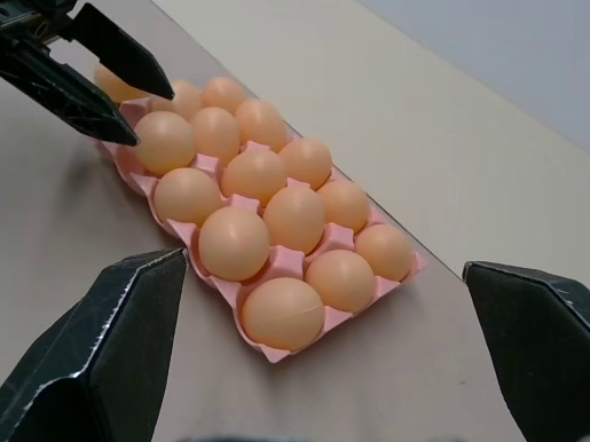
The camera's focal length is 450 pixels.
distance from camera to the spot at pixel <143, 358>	7.3 centimeters
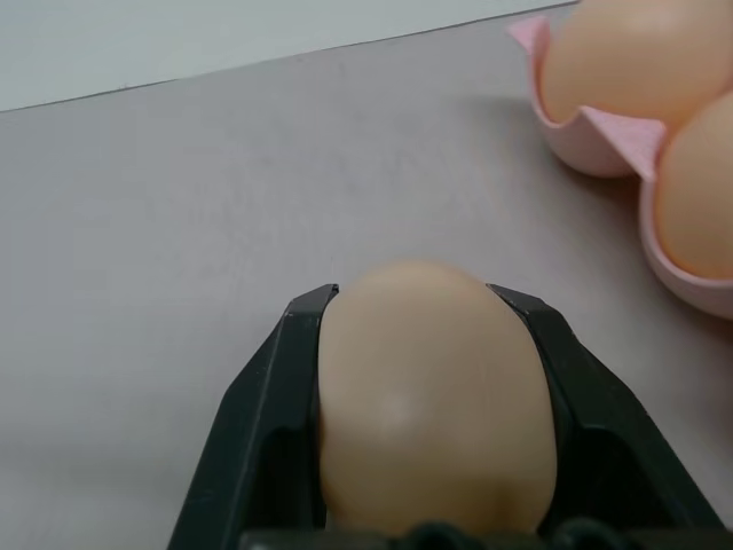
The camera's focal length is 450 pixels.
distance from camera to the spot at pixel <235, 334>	10.0 centimeters
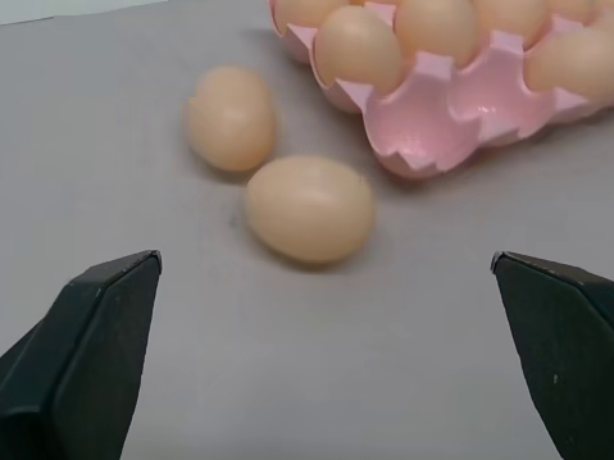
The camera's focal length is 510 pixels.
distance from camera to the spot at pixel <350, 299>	19.3 centimeters
